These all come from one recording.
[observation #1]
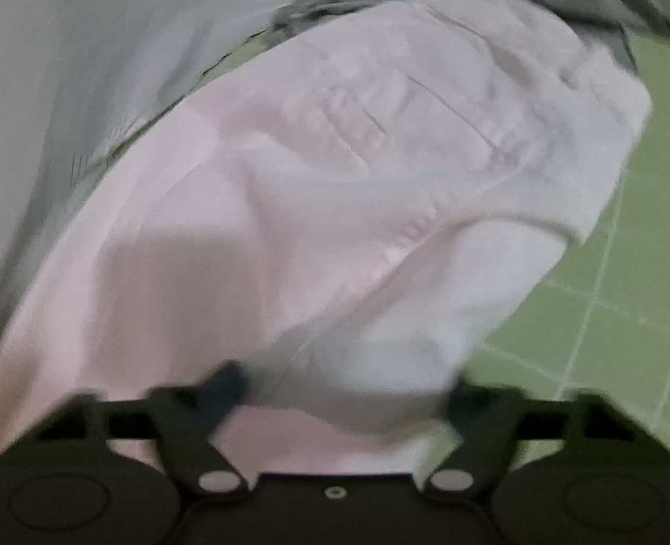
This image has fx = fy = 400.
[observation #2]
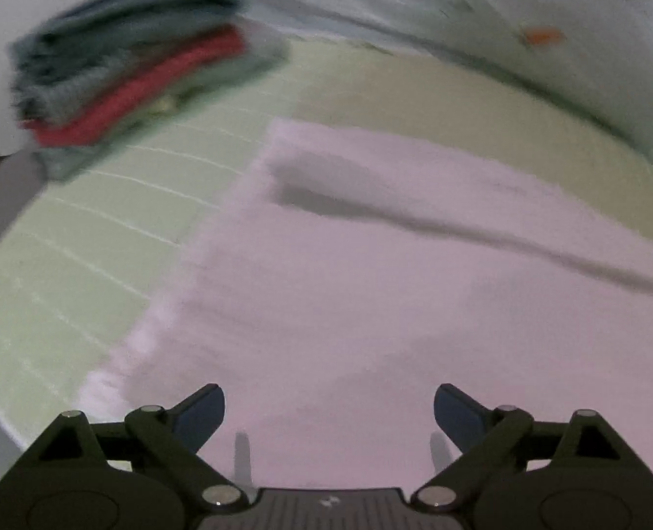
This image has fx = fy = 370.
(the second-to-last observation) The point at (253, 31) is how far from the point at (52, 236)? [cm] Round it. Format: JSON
{"estimate_cm": 31}
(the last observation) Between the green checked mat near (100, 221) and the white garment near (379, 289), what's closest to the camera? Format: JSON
{"estimate": "white garment"}
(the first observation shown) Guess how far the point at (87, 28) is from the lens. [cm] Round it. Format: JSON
{"estimate_cm": 28}
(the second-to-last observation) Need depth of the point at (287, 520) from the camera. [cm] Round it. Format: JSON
{"estimate_cm": 5}
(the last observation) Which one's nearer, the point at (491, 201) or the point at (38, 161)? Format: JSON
{"estimate": "point at (491, 201)"}
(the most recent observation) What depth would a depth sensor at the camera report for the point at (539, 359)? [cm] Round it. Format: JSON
{"estimate_cm": 20}
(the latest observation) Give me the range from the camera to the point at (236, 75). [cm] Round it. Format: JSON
{"estimate_cm": 40}
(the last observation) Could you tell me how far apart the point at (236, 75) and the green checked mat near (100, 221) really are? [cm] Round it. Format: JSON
{"estimate_cm": 25}
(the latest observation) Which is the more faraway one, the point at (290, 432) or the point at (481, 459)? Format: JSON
{"estimate": "point at (290, 432)"}
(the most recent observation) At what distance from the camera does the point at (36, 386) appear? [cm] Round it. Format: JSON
{"estimate_cm": 19}
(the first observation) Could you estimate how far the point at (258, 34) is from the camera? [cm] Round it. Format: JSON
{"estimate_cm": 37}
